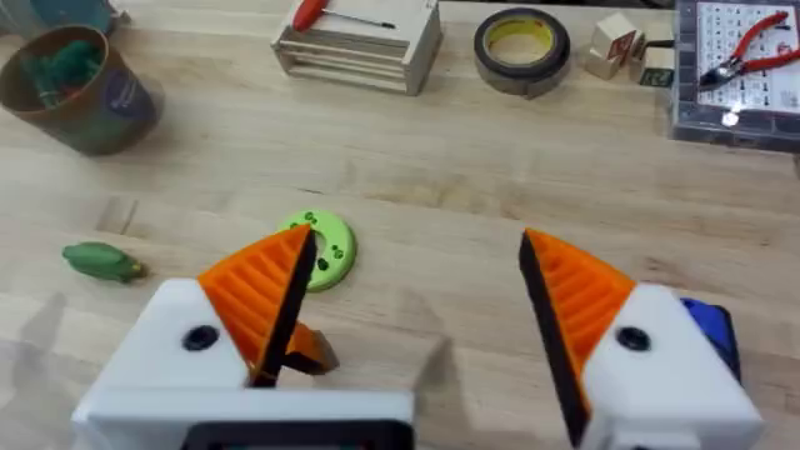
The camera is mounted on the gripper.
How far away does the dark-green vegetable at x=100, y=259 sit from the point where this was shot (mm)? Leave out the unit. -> 482
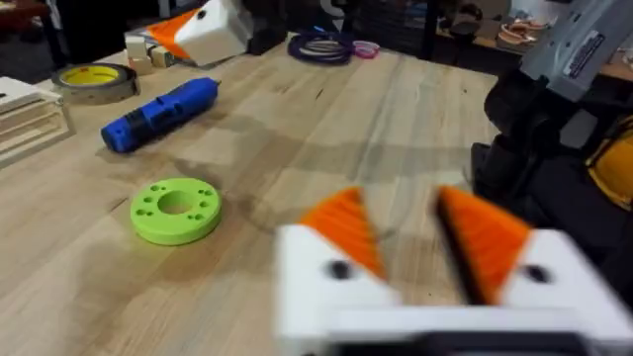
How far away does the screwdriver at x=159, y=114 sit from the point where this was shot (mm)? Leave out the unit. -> 483
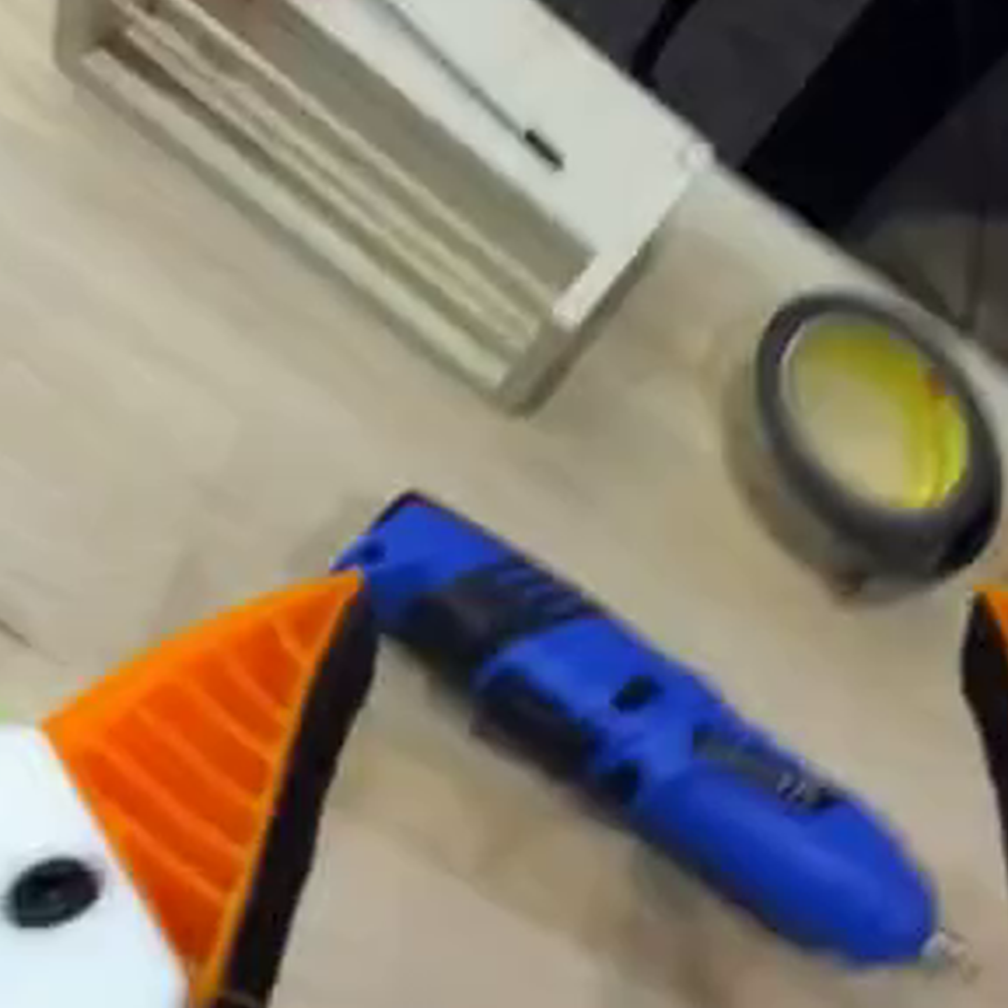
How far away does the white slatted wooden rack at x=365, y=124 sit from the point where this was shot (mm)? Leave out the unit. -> 402
